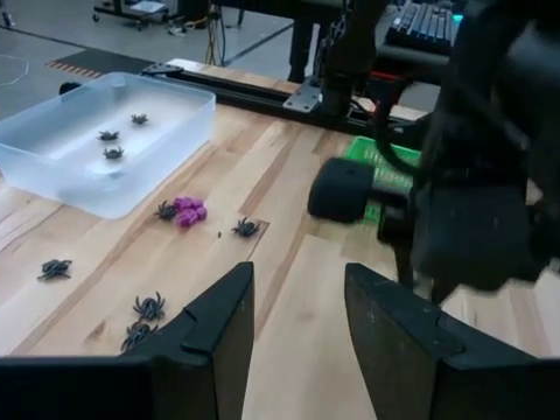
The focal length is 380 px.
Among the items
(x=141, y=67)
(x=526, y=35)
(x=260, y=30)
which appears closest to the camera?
(x=526, y=35)

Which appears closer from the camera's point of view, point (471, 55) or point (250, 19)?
point (471, 55)

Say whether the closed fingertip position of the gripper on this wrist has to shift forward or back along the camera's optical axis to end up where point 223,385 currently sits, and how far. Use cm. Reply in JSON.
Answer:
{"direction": "back", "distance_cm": 4.5}

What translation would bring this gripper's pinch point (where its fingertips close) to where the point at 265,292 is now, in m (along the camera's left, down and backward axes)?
(0.020, 0.059, -0.252)

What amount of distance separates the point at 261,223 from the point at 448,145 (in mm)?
260

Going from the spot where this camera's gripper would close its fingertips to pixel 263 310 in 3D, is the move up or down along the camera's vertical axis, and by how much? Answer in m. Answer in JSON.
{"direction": "down", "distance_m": 0.072}

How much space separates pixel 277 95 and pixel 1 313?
0.55m

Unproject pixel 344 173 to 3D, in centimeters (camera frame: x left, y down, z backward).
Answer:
(-4.6, -2.6, -26.9)

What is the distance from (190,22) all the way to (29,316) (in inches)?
171.70

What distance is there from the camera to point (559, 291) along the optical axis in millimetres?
406

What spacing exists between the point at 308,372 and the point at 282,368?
0.02 m

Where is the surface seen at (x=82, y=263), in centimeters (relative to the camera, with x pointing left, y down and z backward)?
(19.5, 5.2, -36.5)

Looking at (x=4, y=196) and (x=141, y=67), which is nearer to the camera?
(x=4, y=196)

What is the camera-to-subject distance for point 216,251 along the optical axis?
1.301 feet

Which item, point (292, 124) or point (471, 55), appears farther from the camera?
point (292, 124)

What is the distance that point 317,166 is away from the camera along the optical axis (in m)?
0.55

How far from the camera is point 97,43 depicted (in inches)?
135.18

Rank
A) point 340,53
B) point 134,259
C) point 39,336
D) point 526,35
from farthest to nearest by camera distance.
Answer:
point 340,53 → point 134,259 → point 39,336 → point 526,35

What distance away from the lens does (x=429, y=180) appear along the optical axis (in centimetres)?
22.8

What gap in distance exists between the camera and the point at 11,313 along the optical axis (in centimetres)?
31.2

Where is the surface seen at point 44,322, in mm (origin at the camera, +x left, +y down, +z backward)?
(199, 95, -309)

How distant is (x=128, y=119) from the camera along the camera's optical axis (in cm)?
60.0

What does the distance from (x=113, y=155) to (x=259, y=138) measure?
0.22m

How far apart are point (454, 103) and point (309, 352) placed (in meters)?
0.22

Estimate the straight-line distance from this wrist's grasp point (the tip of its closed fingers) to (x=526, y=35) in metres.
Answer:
0.15

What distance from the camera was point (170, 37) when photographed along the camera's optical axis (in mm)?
3756

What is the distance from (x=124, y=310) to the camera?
327 mm
